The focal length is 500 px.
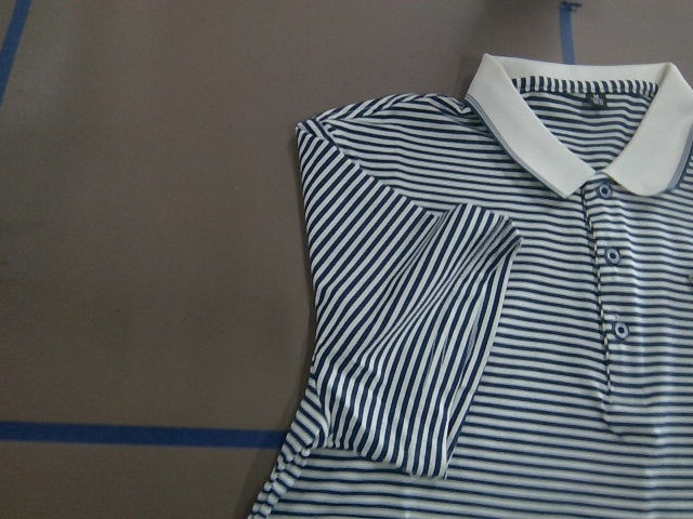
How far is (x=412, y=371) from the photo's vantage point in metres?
0.291

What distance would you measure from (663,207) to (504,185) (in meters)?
0.118

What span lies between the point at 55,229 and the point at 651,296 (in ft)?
1.235

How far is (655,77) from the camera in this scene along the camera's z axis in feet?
1.288

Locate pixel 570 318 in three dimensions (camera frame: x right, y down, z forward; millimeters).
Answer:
(140, 35, 316)

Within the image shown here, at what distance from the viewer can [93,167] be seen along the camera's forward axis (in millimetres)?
315

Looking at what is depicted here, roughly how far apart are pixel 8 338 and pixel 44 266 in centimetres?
4.4

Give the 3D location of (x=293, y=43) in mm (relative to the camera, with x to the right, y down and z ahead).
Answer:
(-38, -158, 364)

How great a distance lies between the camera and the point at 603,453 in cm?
29.2

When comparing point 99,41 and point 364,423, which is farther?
point 99,41

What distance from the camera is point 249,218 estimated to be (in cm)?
31.8

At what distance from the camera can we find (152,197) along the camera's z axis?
0.314 meters

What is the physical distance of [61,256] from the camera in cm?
29.5

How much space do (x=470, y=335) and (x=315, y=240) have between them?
110mm

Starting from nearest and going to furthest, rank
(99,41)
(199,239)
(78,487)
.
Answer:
(78,487) < (199,239) < (99,41)

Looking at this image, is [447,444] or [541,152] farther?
[541,152]

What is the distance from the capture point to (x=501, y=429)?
288mm

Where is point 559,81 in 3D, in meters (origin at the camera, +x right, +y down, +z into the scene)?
(0.158, -0.135, 0.375)

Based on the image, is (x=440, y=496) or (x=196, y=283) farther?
(x=196, y=283)

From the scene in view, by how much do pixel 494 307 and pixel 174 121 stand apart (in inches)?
9.36

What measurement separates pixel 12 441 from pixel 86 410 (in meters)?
0.038

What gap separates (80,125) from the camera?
0.323 metres

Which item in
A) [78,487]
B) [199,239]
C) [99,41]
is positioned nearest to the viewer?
[78,487]
